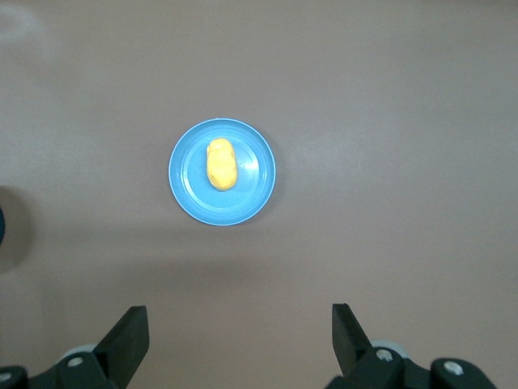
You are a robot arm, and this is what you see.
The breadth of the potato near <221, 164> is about 5.3 centimeters.
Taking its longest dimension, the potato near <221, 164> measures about 9.4 centimeters.
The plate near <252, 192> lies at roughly 58.9 centimeters from the camera.
